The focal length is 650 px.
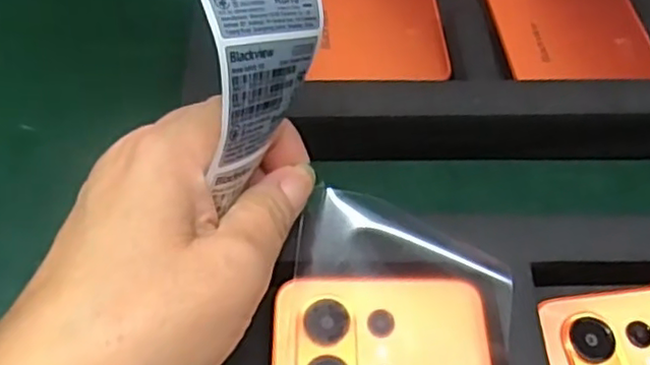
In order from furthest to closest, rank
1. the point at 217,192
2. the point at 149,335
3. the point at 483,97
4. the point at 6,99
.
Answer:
1. the point at 6,99
2. the point at 483,97
3. the point at 217,192
4. the point at 149,335

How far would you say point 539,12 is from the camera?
0.321 m

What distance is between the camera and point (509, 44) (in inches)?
12.16

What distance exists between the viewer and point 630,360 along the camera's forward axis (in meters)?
0.236

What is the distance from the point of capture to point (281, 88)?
193 millimetres

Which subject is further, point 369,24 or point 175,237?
point 369,24

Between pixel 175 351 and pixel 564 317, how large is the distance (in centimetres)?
14.6

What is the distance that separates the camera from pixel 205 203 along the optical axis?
184mm

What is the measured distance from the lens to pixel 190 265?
0.555ft

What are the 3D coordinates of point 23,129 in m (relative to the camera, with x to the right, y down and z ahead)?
(-0.135, -0.024, 0.298)

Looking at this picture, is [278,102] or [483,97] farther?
[483,97]

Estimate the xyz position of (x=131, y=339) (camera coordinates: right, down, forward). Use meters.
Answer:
(-0.045, 0.037, 0.159)

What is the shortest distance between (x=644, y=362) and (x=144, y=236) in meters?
0.182

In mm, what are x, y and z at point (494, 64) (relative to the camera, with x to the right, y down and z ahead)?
(81, -56, 301)

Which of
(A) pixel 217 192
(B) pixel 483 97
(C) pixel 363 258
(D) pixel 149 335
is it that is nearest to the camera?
(D) pixel 149 335

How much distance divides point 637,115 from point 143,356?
8.71 inches

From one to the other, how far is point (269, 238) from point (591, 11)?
229 mm

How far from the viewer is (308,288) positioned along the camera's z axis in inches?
9.50

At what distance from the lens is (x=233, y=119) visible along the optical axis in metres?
0.178

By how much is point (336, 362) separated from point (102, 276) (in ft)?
0.316

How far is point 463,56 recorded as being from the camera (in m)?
0.303

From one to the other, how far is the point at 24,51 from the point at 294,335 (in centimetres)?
20.1

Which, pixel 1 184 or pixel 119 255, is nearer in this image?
pixel 119 255
